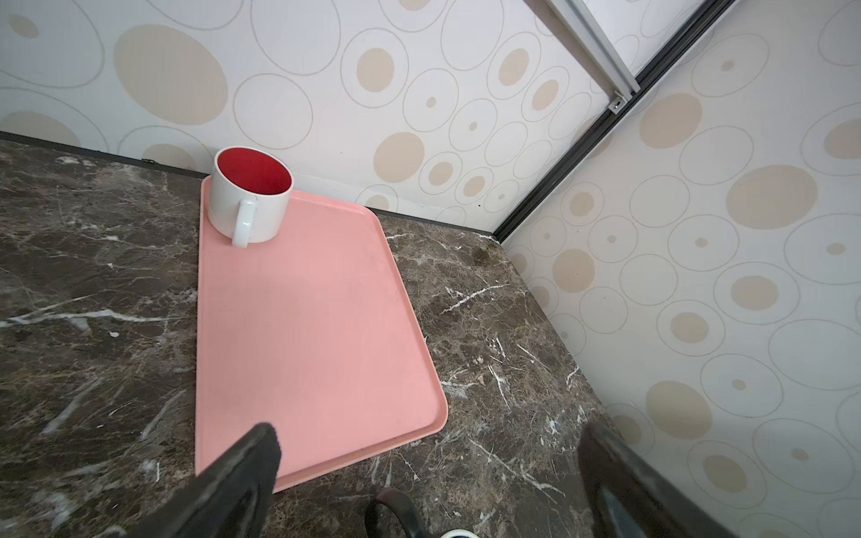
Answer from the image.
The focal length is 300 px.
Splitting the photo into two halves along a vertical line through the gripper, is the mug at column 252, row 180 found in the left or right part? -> left
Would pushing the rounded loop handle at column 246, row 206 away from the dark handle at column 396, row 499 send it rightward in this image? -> no
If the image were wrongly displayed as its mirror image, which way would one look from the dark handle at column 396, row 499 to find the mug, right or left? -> right
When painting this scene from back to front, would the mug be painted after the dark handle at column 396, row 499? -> no
